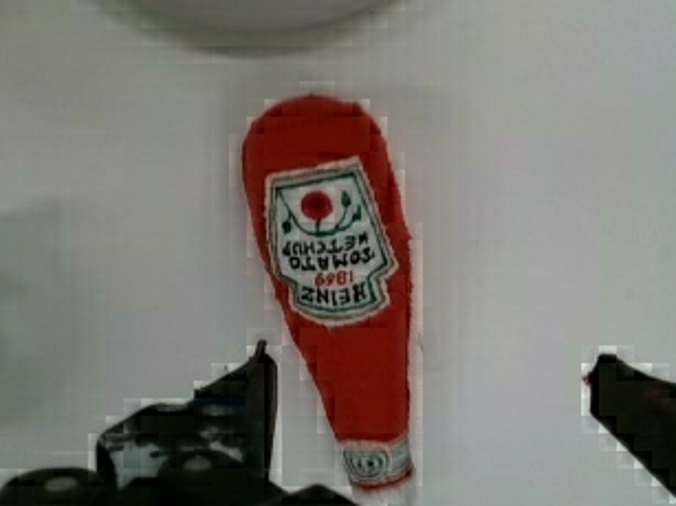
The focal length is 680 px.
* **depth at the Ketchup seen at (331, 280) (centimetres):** 30.4
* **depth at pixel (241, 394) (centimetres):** 12.9
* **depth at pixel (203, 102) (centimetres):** 34.7
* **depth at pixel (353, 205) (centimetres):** 30.2
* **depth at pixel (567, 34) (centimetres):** 35.9
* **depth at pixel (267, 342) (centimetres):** 34.5
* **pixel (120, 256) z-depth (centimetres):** 34.6
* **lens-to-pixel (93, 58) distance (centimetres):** 34.4
